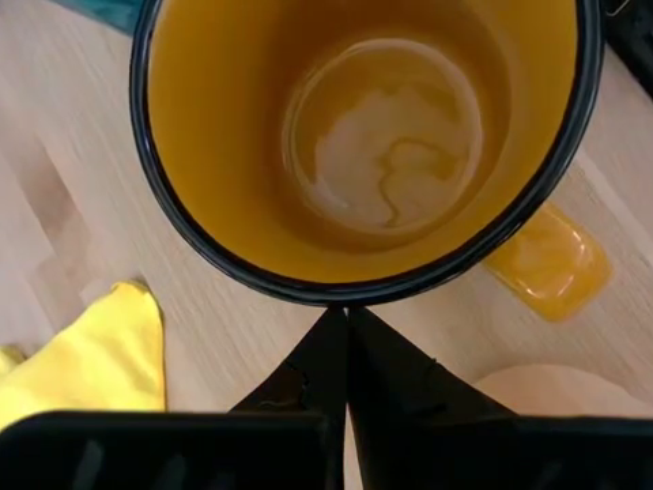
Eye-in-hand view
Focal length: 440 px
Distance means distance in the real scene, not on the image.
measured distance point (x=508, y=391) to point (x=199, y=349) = 255 mm
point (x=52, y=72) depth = 423 mm
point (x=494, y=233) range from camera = 99 mm
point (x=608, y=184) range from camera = 311 mm
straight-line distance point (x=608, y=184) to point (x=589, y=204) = 18 mm
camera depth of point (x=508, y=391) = 327 mm
